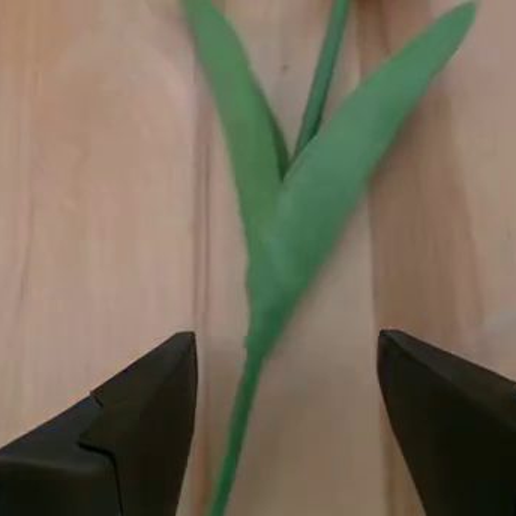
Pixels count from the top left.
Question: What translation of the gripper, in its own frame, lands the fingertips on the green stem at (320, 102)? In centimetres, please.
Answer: right 1.2 cm, then up 5.4 cm, then forward 4.5 cm

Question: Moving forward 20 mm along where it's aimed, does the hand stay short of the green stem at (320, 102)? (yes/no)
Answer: yes

